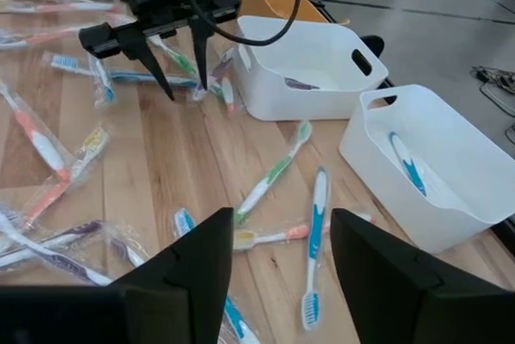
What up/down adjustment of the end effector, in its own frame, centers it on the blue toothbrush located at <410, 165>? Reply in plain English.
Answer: In gripper coordinates, the vertical correction needed to align with the blue toothbrush located at <410, 165> is 9.4 centimetres down.
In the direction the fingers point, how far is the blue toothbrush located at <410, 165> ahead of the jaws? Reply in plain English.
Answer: The gripper's remaining advance to be level with the blue toothbrush located at <410, 165> is 30.9 centimetres.
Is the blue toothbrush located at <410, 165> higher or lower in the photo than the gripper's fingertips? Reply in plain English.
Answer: In the photo, the blue toothbrush located at <410, 165> appears higher than the gripper's fingertips.
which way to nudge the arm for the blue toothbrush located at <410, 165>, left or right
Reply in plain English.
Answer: The lateral correction needed for the blue toothbrush located at <410, 165> is to the right.
